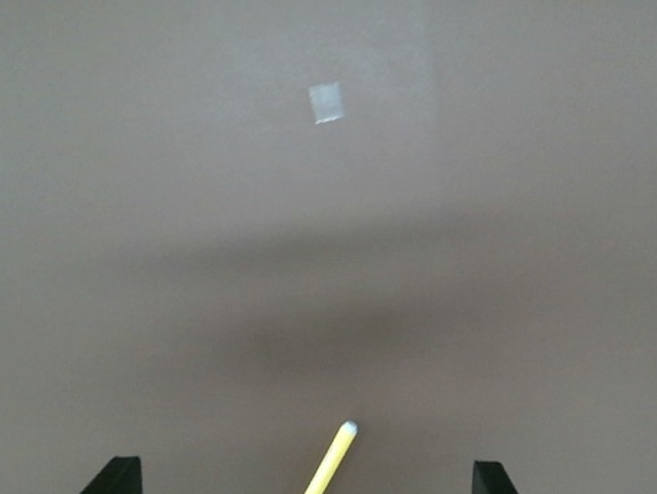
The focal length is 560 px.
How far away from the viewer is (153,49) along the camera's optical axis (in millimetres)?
471

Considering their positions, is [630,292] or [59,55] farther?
[630,292]

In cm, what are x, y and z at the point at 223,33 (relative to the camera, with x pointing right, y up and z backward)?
(-8.7, 17.6, -46.9)

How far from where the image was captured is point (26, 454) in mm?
538

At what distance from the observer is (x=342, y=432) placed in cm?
52.8

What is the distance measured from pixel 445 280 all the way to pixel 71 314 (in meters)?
0.342

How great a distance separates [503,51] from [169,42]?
27.9 centimetres

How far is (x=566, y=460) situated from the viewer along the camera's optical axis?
21.35 inches

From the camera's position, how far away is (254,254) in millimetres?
503

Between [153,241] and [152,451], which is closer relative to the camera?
[153,241]

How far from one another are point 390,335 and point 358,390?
2.43 inches

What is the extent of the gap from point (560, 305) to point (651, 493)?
229 millimetres

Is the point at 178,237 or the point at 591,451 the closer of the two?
the point at 178,237

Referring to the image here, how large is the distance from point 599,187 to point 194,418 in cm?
43.1

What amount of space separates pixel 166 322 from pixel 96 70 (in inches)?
8.88

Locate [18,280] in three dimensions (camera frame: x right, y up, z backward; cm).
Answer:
(-27.9, -3.1, -50.6)

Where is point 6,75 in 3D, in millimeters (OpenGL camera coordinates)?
(-268, 142, -474)

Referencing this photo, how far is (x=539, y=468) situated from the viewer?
54.4 centimetres

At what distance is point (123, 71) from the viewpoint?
47.4cm

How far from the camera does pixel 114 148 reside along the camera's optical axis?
48.5cm

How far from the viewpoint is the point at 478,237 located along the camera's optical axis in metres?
0.501
